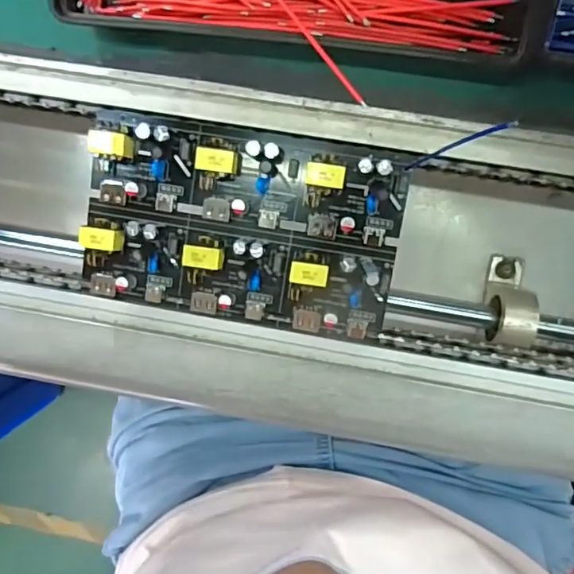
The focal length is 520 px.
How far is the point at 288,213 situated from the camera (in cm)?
25.7

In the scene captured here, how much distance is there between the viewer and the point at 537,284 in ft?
1.162

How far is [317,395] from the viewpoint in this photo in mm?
254

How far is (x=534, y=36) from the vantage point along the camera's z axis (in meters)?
0.203

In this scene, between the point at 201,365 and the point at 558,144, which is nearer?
the point at 558,144

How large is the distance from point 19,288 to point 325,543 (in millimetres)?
205

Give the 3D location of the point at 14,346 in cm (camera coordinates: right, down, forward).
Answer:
(-13.9, 3.0, 26.8)

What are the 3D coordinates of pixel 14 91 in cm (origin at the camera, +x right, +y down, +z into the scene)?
(-13.5, -9.7, 26.1)

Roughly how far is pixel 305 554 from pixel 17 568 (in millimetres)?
1036

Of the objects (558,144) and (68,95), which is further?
(68,95)

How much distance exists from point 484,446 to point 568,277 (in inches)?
6.05

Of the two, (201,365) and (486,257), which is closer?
(201,365)

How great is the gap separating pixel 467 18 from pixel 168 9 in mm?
125

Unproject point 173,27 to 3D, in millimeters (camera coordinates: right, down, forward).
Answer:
(-49, -112, 226)

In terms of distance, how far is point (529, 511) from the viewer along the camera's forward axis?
0.382 meters

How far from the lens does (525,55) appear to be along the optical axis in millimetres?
204

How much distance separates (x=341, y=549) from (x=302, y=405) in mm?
80

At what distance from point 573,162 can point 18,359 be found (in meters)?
0.284

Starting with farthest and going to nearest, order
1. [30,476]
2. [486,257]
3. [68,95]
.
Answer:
[30,476] > [486,257] > [68,95]

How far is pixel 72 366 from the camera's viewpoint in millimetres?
268

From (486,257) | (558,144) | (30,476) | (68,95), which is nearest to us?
(558,144)

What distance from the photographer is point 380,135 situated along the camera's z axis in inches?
9.57

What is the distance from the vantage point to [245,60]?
236 millimetres
